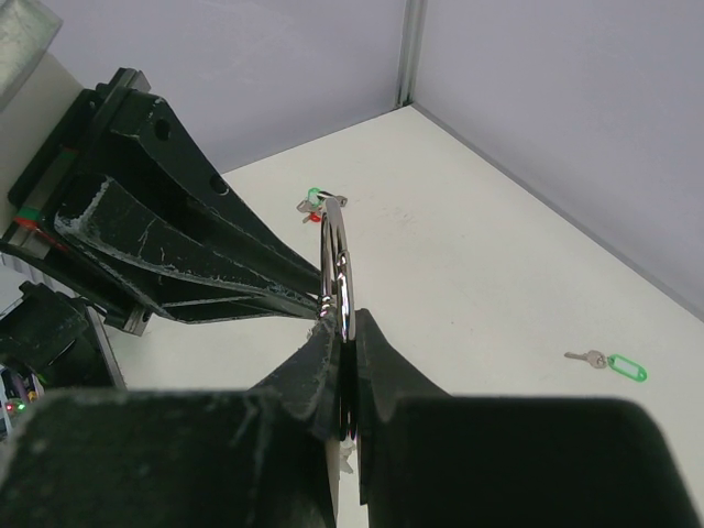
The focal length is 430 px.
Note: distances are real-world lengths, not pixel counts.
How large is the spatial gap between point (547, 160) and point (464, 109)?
0.20m

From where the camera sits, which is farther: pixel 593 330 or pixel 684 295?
pixel 684 295

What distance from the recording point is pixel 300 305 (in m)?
0.20

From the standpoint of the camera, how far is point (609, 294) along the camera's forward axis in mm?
630

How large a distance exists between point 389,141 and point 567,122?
1.045 ft

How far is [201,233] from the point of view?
186 mm

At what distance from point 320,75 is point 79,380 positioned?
649 millimetres

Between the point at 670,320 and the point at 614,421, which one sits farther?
the point at 670,320

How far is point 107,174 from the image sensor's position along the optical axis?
15.2cm

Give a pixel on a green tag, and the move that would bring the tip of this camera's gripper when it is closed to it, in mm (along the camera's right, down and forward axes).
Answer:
(613, 364), offset (342, 110, 407)

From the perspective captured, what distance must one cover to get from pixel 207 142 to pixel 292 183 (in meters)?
0.18

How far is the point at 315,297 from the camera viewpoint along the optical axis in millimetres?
218

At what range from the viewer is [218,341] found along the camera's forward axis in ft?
1.83

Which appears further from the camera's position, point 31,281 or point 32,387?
point 32,387

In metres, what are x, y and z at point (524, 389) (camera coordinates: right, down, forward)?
(0.213, 0.154, 0.532)

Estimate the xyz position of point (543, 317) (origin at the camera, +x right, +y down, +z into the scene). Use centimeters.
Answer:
(26.8, 7.1, 60.1)

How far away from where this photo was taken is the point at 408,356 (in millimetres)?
555

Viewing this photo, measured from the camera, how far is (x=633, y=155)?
0.62m

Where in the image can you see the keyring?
(334, 254)
